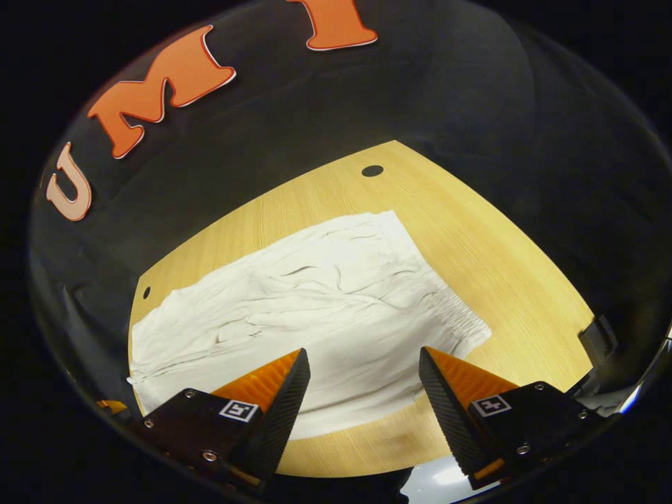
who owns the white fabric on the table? i can't tell who owns it from a photo.
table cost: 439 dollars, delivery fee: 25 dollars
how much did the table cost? the table cost 439 dollars.
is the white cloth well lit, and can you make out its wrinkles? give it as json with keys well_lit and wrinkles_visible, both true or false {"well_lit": true, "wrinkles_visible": true}
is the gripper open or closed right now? it's open, with a clear gap between the two fingers.
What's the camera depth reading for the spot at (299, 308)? Around 12.7 inches.
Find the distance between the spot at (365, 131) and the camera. Around 21.0 inches.
